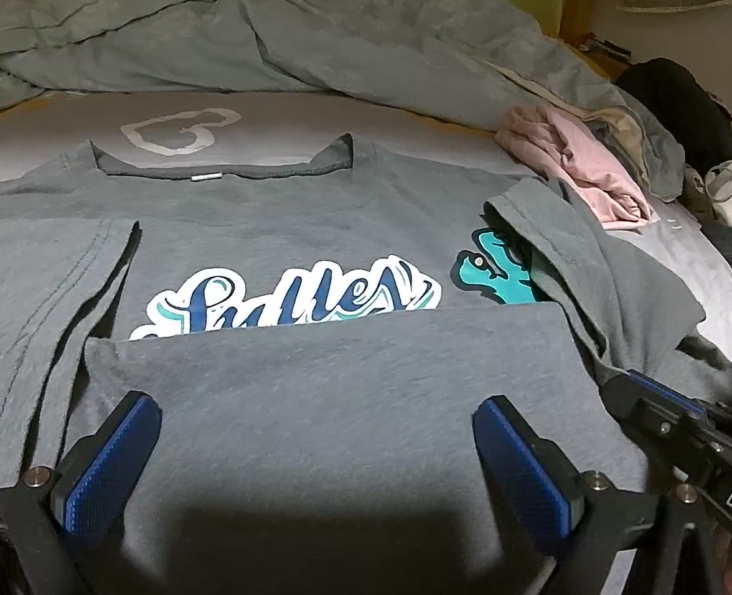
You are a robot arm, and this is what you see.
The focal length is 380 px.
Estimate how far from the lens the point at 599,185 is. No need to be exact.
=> The camera is 32 cm from the point at 599,185.
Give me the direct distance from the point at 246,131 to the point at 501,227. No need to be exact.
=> Best guess: 23 cm.
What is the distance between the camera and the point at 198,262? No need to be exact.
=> About 15 cm.
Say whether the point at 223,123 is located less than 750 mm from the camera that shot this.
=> Yes.
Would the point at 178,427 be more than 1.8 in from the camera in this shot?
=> Yes.
